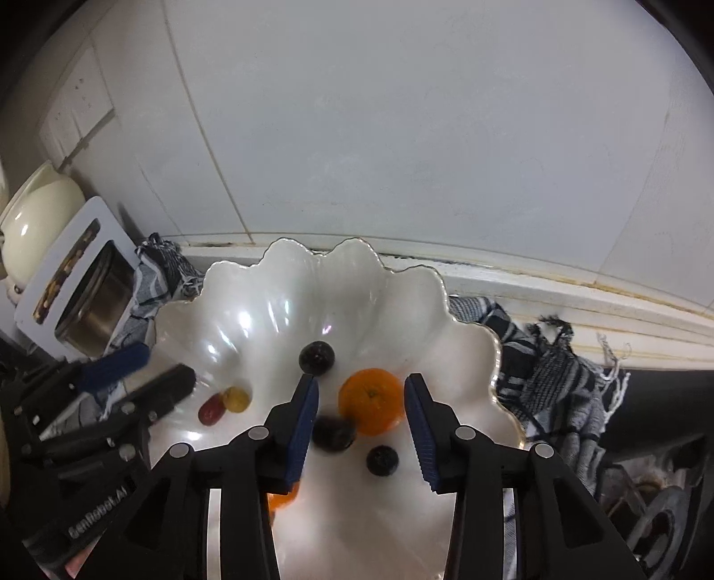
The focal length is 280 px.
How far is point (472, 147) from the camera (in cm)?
13.8
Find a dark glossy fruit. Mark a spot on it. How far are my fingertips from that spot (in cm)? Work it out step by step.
Where the fingertips would meet: pixel (363, 382), depth: about 12.9 cm
Dark glossy fruit: pixel (316, 359), depth: about 20.4 cm
Forward = object depth - fingertip depth = 20.4 - 12.9 = 7.5 cm
Right of the fingertips: about -3.5 cm
Down from the fingertips: about 0.3 cm
Distance = sqrt(forward^2 + right^2 + down^2) = sqrt(7.5^2 + (-3.5)^2 + 0.3^2) = 8.3 cm
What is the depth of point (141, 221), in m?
0.265
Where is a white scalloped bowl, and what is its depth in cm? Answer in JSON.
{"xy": [353, 524], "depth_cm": 14.8}
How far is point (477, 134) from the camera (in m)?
0.130
